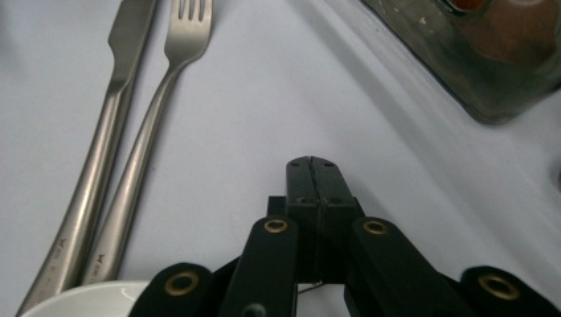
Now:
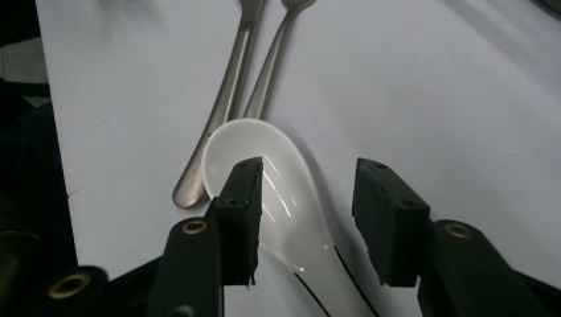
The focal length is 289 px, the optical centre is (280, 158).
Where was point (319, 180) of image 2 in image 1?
hidden
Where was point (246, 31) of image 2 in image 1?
[117, 95]
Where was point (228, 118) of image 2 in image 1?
[89, 215]
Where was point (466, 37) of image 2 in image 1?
[362, 114]
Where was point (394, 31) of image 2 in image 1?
[288, 101]
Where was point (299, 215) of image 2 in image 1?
out of view
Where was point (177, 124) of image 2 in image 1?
[30, 219]
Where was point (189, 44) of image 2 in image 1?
[51, 104]
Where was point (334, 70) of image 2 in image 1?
[218, 150]
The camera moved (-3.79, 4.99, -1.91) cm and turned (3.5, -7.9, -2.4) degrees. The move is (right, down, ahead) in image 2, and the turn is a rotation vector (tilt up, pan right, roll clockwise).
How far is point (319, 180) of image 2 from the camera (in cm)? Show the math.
Same point in image 1: hidden, so can't triangulate
Depth ~ 13.0 cm
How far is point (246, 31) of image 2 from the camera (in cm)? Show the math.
Same point in image 1: (117, 95)
Lens distortion: small
Without the rotation = (117, 95) rotated by (-3.5, 7.9, 2.4) degrees = (170, 111)
Shift in y = 111 - 31 = 80 px
Pixels from centre = 111 - 158 = -47 px
Depth = (focal length * move down - pixels from centre * move ahead) / shift = (289 * 4.99 - (-47) * (-1.91)) / 80 = (1442.11 - 89.77) / 80 = 1352.34 / 80 = 16.9 cm
